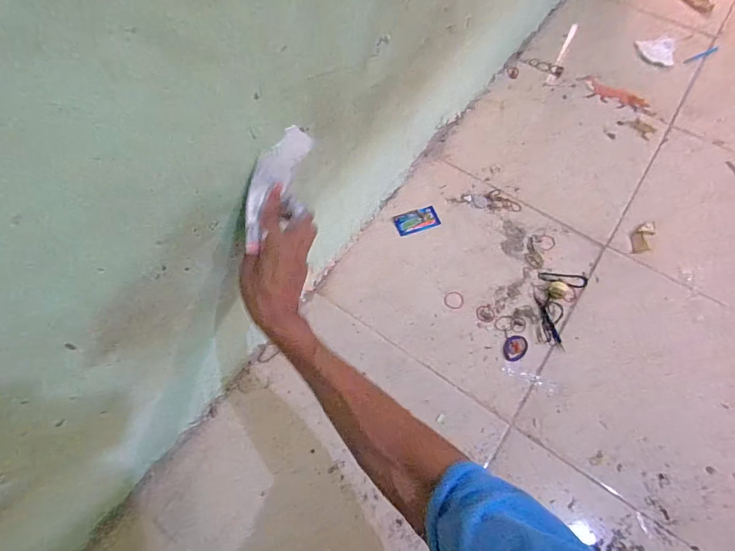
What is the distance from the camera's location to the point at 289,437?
0.618m

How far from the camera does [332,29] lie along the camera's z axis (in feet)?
1.415

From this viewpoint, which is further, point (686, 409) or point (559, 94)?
point (559, 94)

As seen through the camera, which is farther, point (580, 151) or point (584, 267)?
point (580, 151)

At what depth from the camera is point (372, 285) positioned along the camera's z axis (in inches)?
29.34

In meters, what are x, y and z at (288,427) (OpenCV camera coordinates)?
(-0.119, 0.229, 0.624)

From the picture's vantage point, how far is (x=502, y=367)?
67.8cm

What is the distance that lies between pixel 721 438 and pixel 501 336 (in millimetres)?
352

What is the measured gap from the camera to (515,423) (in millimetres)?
639

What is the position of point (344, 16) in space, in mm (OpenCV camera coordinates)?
(-24, -274, 439)

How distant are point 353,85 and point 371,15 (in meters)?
0.077

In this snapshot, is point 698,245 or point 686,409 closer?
point 686,409

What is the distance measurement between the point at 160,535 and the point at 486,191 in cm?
79.5

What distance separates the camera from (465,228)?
811 mm

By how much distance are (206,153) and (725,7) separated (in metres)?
1.521

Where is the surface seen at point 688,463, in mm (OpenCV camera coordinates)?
(477, 279, 614)

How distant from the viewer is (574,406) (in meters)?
0.655

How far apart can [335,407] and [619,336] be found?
55.4cm

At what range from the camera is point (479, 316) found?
0.726 metres

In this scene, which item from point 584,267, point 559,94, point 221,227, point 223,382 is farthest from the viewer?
point 559,94

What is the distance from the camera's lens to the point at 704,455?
616mm

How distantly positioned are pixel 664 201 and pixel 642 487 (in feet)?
2.636

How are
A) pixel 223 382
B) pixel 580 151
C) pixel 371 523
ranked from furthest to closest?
pixel 580 151 → pixel 223 382 → pixel 371 523
